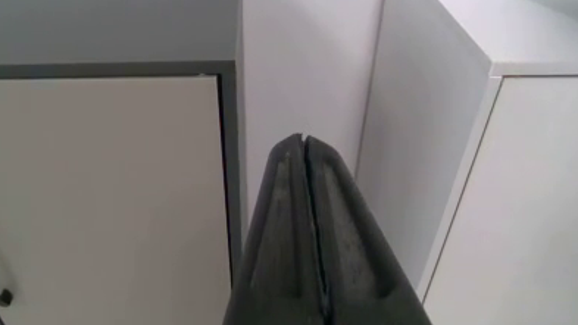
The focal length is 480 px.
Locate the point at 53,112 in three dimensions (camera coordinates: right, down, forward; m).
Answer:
(-0.155, -0.033, 0.309)

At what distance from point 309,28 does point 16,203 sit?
353mm

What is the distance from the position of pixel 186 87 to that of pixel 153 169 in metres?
0.073

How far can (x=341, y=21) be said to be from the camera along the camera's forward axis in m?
0.547

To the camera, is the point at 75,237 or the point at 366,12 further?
the point at 366,12

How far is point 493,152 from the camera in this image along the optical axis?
0.346 meters

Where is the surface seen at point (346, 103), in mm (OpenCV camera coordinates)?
(72, -74, 613)

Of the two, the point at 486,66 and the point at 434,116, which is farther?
the point at 434,116

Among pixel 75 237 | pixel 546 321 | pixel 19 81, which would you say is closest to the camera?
pixel 19 81

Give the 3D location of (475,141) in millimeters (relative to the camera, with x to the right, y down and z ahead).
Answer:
(130, -14, 341)

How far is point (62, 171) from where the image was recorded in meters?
0.337

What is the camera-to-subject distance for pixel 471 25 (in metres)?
0.350

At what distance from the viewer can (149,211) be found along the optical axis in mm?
368

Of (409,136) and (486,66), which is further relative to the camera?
(409,136)

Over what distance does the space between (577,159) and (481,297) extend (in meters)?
0.163

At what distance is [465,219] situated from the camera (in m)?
0.387

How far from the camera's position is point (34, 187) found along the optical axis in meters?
0.345

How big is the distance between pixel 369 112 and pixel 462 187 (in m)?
0.239

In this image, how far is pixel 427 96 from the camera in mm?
413

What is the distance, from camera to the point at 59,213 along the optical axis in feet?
1.190

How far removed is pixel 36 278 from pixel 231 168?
211 mm

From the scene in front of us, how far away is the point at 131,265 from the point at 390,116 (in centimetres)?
29.6

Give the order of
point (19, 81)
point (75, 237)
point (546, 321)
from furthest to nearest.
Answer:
point (546, 321) → point (75, 237) → point (19, 81)
